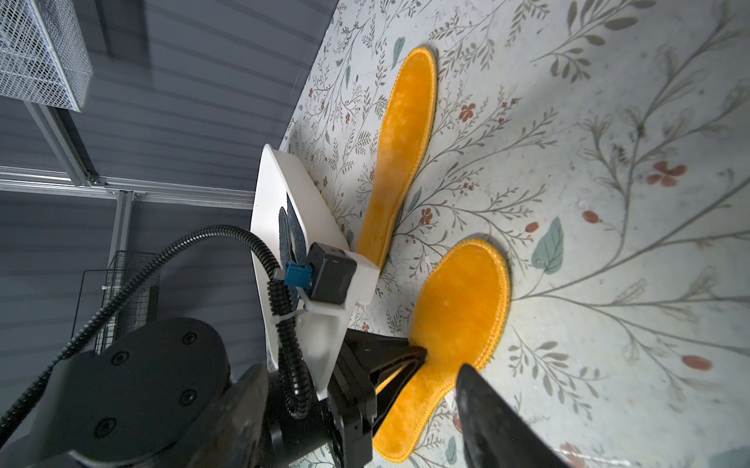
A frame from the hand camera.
The estimated depth of the orange-yellow insole at column 465, row 296 from the camera is 21 centimetres.
Measured against the claw, the orange-yellow insole at column 465, row 296 lies right.
